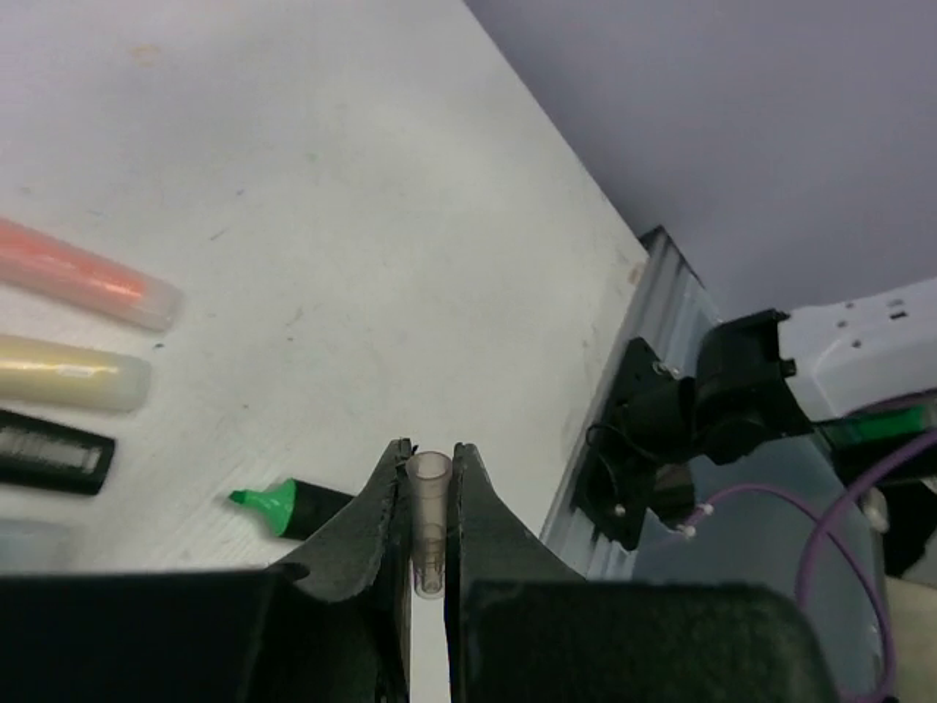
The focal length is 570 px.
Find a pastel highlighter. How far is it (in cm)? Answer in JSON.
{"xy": [37, 262], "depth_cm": 23.0}
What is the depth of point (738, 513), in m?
0.585
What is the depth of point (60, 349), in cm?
22.6
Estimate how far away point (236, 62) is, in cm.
34.4
